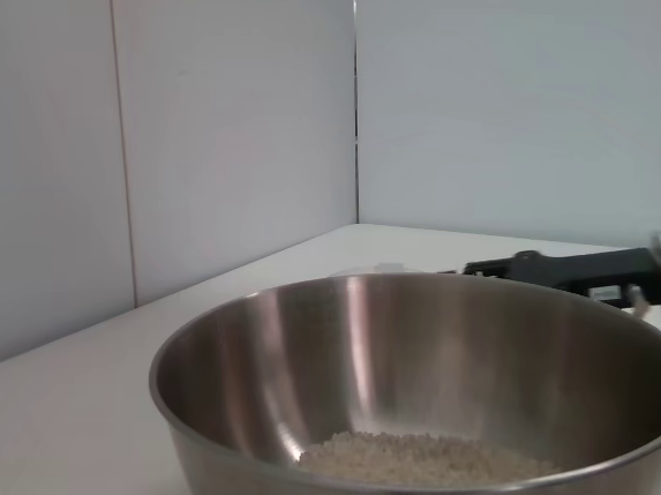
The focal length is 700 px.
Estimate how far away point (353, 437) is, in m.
0.392
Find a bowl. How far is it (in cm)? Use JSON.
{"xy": [426, 387], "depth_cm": 40.4}
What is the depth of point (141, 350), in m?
0.540
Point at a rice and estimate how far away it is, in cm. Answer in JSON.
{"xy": [428, 458], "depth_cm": 37.6}
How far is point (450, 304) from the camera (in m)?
0.408
